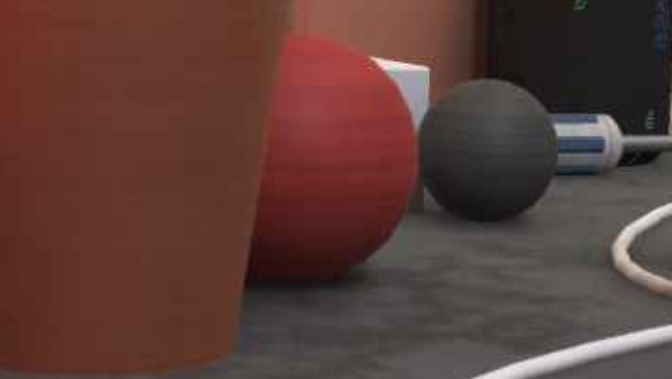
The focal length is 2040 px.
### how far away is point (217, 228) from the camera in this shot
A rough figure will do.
That's 408 mm.

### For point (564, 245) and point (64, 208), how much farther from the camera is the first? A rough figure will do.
188 mm farther.

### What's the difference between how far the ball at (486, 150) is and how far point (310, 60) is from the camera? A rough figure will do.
Close to 108 mm.

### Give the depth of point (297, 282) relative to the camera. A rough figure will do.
Point (297, 282) sits about 507 mm away.

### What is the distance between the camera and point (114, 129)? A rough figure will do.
It's 389 mm away.

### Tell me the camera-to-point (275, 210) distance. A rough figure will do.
Approximately 476 mm.

